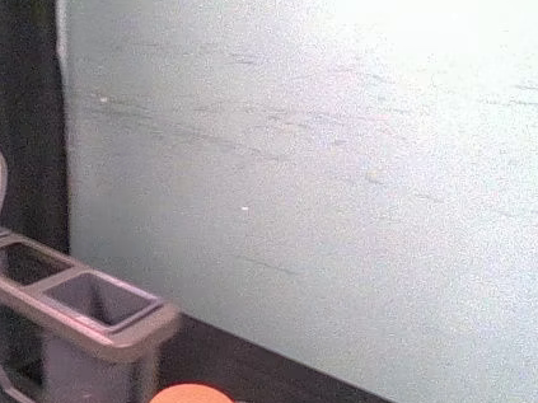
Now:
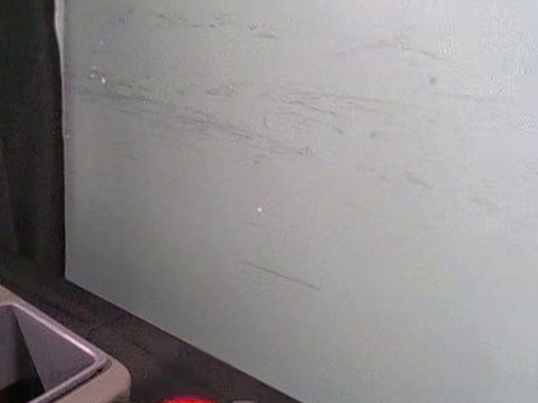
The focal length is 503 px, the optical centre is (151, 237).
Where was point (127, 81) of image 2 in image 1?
[125, 101]
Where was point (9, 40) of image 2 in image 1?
[19, 66]
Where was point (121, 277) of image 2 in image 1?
[123, 274]
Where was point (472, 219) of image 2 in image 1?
[419, 210]
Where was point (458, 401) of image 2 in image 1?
[416, 363]
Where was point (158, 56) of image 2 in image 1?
[152, 79]
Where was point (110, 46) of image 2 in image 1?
[109, 70]
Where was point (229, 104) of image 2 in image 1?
[216, 120]
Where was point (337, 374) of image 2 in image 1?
[316, 348]
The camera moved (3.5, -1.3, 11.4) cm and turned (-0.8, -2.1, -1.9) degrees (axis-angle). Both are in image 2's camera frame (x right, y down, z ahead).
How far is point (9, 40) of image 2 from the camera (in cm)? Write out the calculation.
In image 1: (19, 66)
Lens distortion: small
With the camera's turn undone = (19, 66) rotated by (0.8, 2.1, 1.9) degrees = (44, 56)
Parallax in x = 44 − 9 = 35 px
Pixels from centre = 44 − 151 = -107 px
Depth = (focal length × move right − pixels from centre × move ahead) ÷ parallax = (503 × 3.5 − (-107) × 11.4) ÷ 35 = (1760.5 − (-1219.8)) ÷ 35 = 2980.3 ÷ 35 = 85.2 cm
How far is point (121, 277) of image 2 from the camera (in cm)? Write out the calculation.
In image 1: (123, 274)
Lens distortion: small
With the camera's turn undone = (123, 274) rotated by (0.8, 2.1, 1.9) degrees = (140, 266)
Parallax in x = 140 − 121 = 19 px
Pixels from centre = 140 − 151 = -11 px
Depth = (focal length × move right − pixels from centre × move ahead) ÷ parallax = (503 × 3.5 − (-11) × 11.4) ÷ 19 = (1760.5 − (-125.4)) ÷ 19 = 1885.9 ÷ 19 = 99.3 cm
